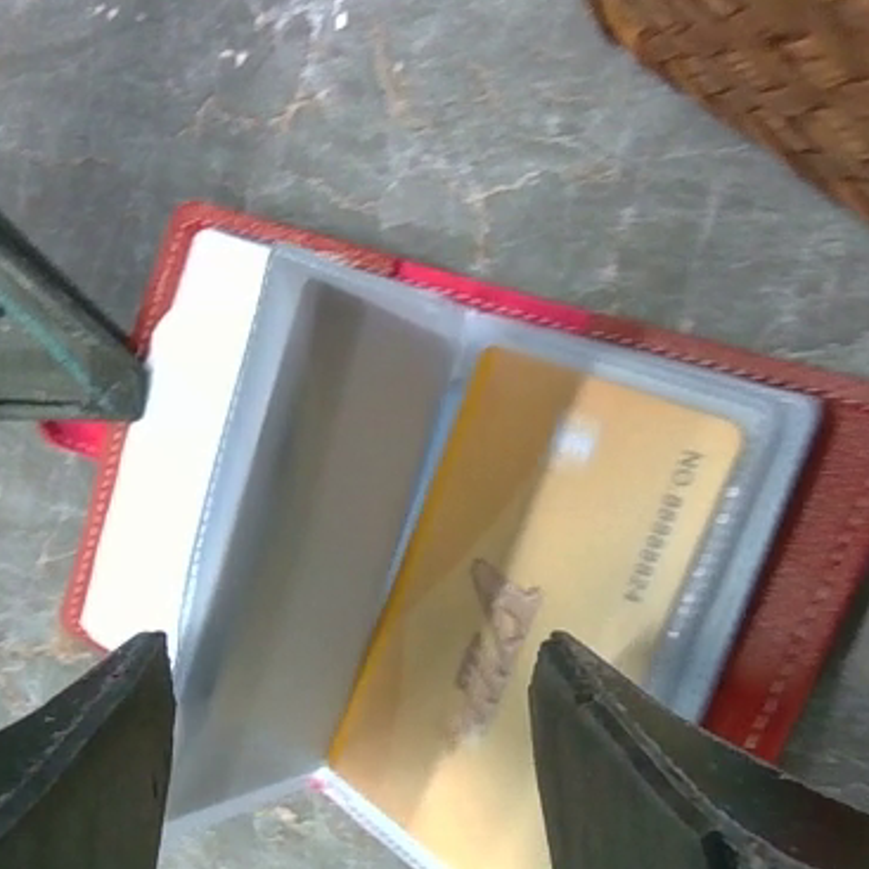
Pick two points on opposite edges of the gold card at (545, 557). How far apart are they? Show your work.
Actual size ~ 8.6 cm
Opposite edges: (424, 845), (618, 387)
Apparent size = sqrt((618 - 424)**2 + (845 - 387)**2) = 497 px
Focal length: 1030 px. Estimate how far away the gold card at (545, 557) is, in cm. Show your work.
Distance = focal length * actual size / apparent size = 1030 * 8.6 / 497 = 17.8 cm
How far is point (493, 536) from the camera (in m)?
0.175
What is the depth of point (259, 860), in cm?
21.5
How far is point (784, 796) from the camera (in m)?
0.087
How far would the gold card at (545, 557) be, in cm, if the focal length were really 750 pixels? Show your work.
Distance = focal length * actual size / apparent size = 750 * 8.6 / 497 = 13.0 cm
